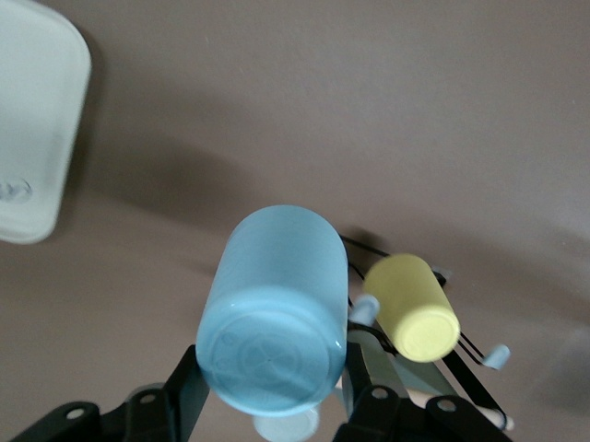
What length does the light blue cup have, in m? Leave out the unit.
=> 0.098
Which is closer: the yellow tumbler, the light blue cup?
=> light blue cup
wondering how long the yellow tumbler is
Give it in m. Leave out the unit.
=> 0.111
